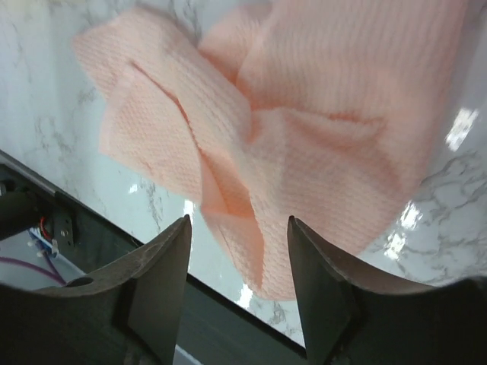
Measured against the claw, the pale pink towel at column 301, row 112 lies right.
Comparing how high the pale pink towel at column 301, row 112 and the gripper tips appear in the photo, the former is higher.
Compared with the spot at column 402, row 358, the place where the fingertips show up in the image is higher.
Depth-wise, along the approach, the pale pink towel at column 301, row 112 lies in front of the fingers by 72 mm.
